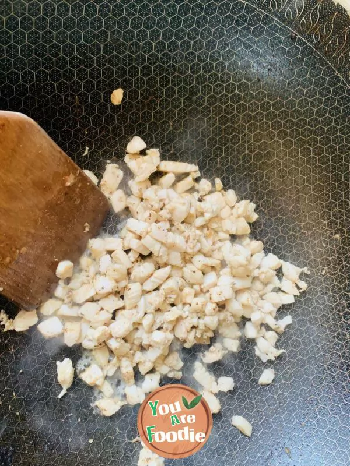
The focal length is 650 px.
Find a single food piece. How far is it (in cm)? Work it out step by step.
Location: (65, 375)
Endpoints: (61, 397), (66, 357)
Span in pixels = √((66 − 61)² + (397 − 357)²) = 40 px
Real span ≈ 2.3 cm
Depth = focal length × real span ÷ span in pixels = 650 × 2.3 ÷ 40 = 37.4 cm
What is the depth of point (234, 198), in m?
0.398
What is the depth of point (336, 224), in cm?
39.9
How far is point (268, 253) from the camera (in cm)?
40.3
